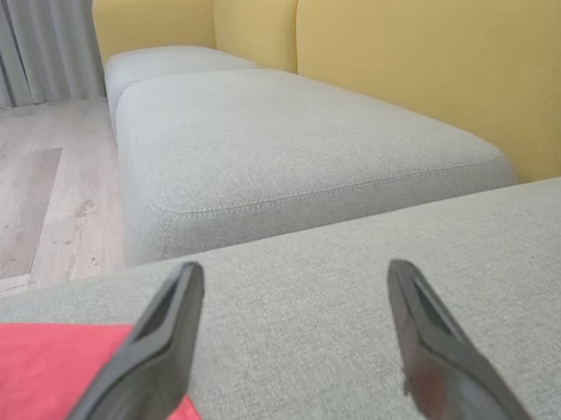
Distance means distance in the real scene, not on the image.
What is the direct line distance between the spot at pixel column 296, row 360 and the spot at pixel column 551, row 12?
674 mm
What is the distance between the camera and the spot at pixel column 360, row 350?
237 mm
Between the spot at pixel column 296, row 360 and the spot at pixel column 70, row 97, which is nearer the lens?
The spot at pixel column 296, row 360
